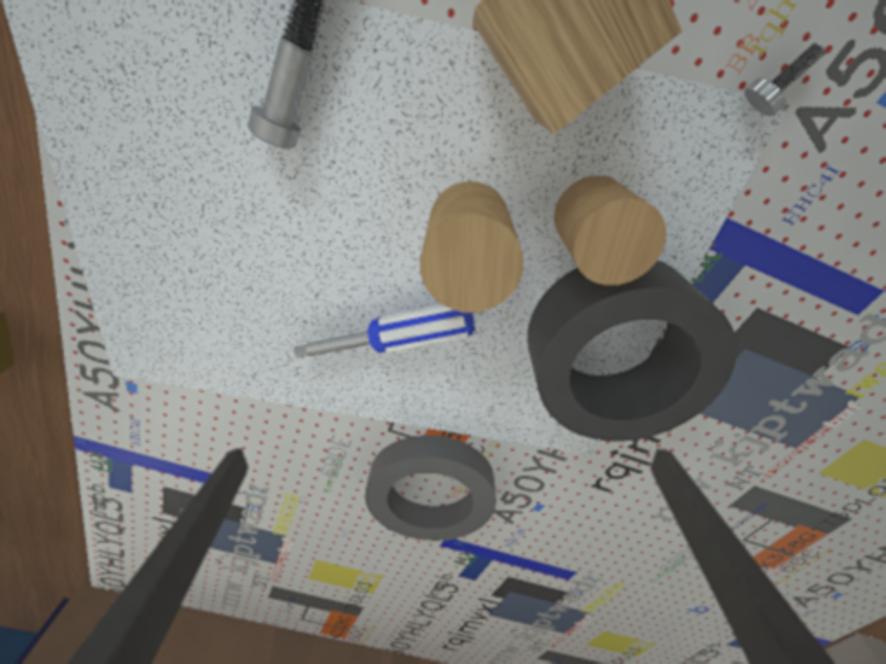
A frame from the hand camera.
- in gripper frame, up/down to the cylinder @ (471, 249), in cm? Roughly is fine.
- Up: 1 cm.
- Tell me whether the jaws would still fall short of the block once pushed 9 cm along their axis. Return a boolean.
- True
- In the camera's picture, would you move the gripper up or down to point at the bolt @ (288, 76)?
- Up.
- Shift the hand to face the roll of tape @ (431, 460): how much over and up or down, in cm? Roughly is fine.
- Left: 1 cm; down: 18 cm.
- Is the roll of tape @ (642, 386) within a radius of 42 cm around the gripper fingertips? Return a boolean.
- True
- How far is the spot at pixel (596, 175) from the fingertips, broken down into sideways, up-down and forward-back, in cm? Roughly is fine.
- Right: 8 cm; up: 3 cm; forward: 18 cm.
